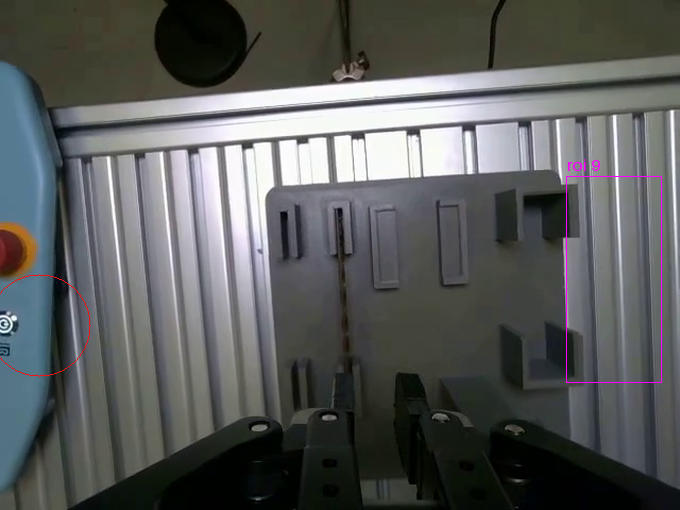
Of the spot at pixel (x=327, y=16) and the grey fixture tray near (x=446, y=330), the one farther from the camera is the spot at pixel (x=327, y=16).
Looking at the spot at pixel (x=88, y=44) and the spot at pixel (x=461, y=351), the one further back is the spot at pixel (x=88, y=44).
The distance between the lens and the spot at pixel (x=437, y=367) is 298 millimeters.
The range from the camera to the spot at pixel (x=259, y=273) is 306 millimeters.
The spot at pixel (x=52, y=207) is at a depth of 279 millimeters.
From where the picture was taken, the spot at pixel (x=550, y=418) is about 300 millimeters away.
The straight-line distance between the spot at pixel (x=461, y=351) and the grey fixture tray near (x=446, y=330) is 18 millimeters.
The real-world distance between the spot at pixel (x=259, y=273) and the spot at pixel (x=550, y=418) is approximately 235 millimeters.
